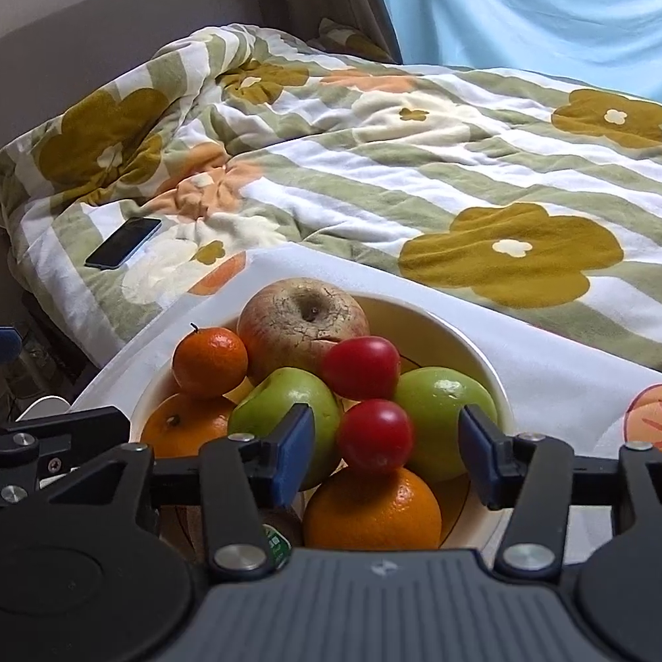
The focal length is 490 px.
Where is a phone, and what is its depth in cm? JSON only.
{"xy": [117, 249], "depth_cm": 75.1}
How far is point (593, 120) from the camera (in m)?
0.950
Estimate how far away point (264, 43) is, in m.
1.283
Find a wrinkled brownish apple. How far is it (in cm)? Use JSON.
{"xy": [293, 323], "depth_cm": 24.0}
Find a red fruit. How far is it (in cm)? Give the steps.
Position in the image: (373, 439)
Endpoints: (336, 435), (412, 435)
Size in the image = 412 - 336 = 76 px
Physical size ≈ 3.0 cm
Depth = focal length × physical size / size in the image = 490 × 3.0 / 76 = 19.3 cm
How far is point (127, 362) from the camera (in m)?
0.311
